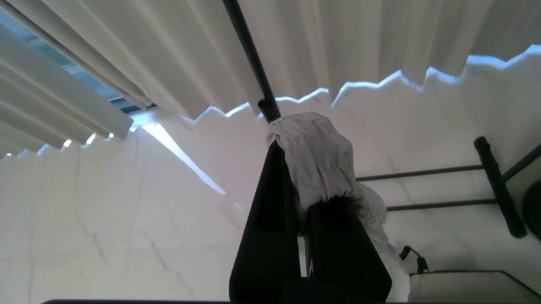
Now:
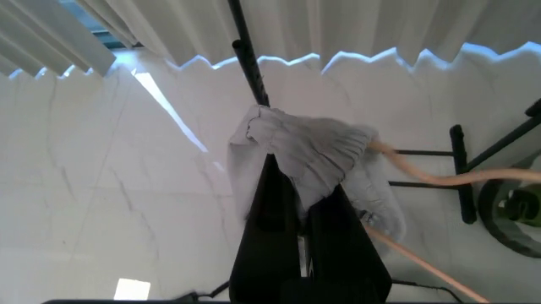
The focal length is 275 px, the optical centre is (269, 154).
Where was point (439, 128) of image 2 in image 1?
[461, 144]
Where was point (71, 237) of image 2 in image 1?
out of view
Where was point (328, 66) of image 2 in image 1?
[337, 98]
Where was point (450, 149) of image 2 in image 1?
[479, 162]
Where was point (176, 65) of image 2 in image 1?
[190, 119]
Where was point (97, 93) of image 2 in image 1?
[119, 156]
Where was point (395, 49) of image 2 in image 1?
[400, 71]
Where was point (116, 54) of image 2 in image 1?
[133, 117]
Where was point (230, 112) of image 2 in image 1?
[249, 157]
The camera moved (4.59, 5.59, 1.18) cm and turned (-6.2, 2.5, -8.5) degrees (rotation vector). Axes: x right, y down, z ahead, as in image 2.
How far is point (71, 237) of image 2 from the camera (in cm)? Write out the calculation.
In image 1: out of view, so can't triangulate
Depth ~ 128.4 cm
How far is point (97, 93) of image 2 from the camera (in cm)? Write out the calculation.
In image 1: (119, 156)
Lens distortion: small
With the camera's turn undone = (119, 156) rotated by (6.2, -2.5, 8.5) degrees = (105, 102)
Parallax in y = 102 - 93 = 9 px, too small to triangulate
Depth ~ 162.8 cm
